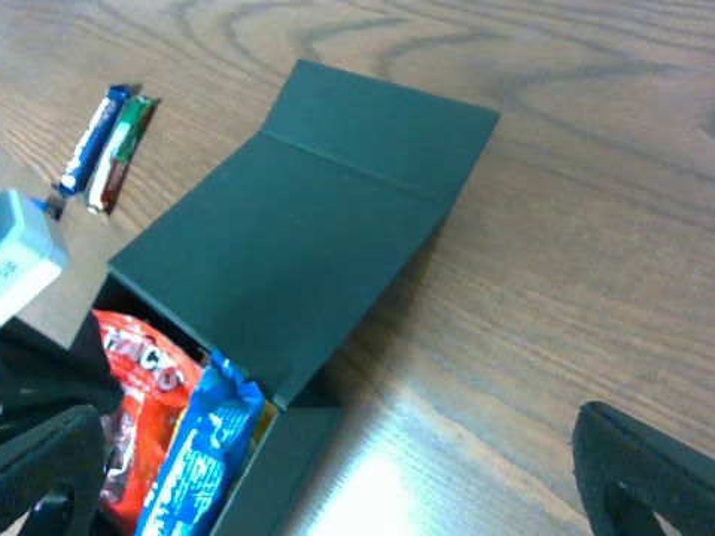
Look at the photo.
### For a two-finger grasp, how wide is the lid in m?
about 0.252 metres

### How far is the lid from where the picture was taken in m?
about 0.354 metres

